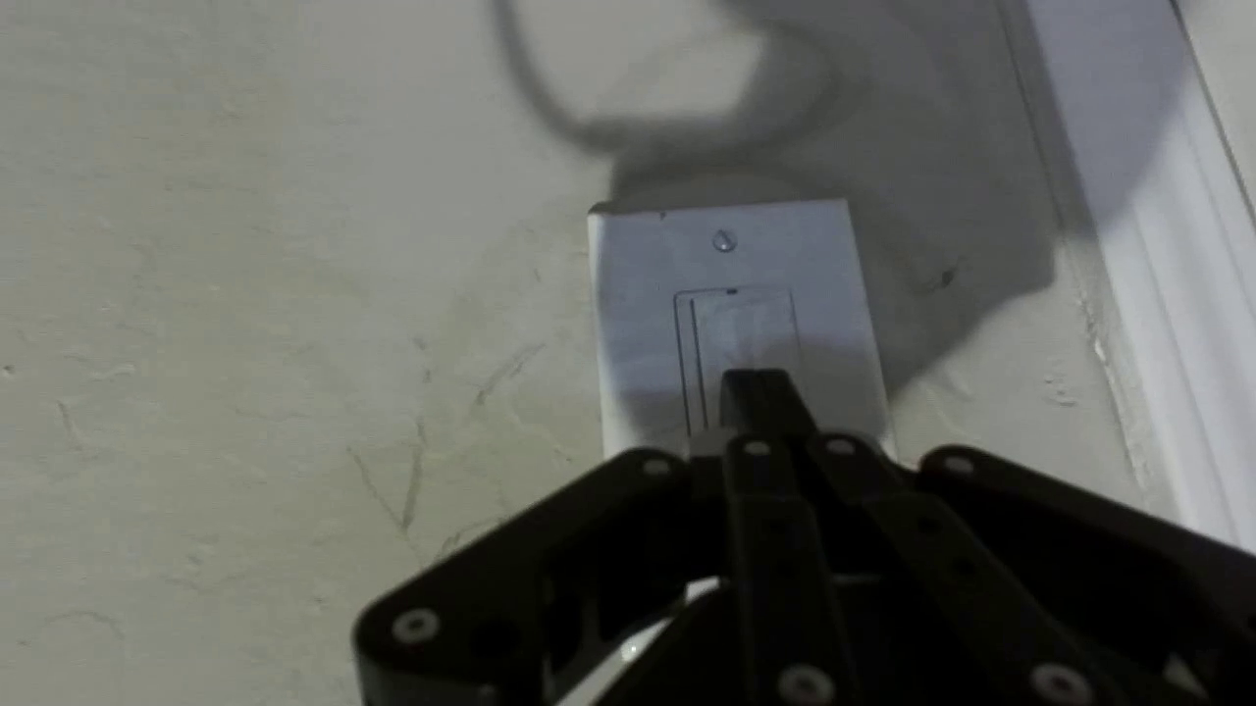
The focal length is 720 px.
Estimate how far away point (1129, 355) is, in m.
0.214
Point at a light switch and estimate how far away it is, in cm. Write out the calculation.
Location: (726, 320)
Endpoints: (598, 333), (870, 315)
Size in the image = sqrt((870 - 598)^2 + (333 - 315)^2) = 273 px
Actual size: about 7.9 cm
Distance = focal length * actual size / size in the image = 720 * 7.9 / 273 = 20.8 cm
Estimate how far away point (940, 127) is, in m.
0.232
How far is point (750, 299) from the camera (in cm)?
20.7
